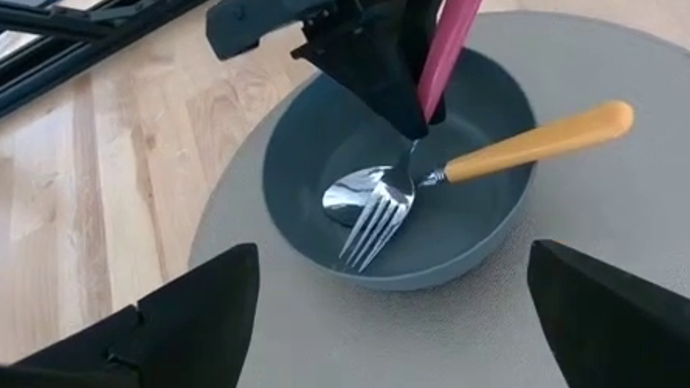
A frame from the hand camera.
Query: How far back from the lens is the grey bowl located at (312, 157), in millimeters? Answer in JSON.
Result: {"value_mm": 339}
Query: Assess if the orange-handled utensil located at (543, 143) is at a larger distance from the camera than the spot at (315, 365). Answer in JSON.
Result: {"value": false}
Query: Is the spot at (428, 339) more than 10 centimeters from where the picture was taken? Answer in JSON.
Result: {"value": true}
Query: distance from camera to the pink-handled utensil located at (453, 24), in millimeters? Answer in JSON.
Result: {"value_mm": 243}
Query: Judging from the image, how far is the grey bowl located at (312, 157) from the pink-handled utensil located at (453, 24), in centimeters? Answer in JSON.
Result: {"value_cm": 13.6}
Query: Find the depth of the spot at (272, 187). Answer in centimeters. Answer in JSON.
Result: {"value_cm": 30.6}
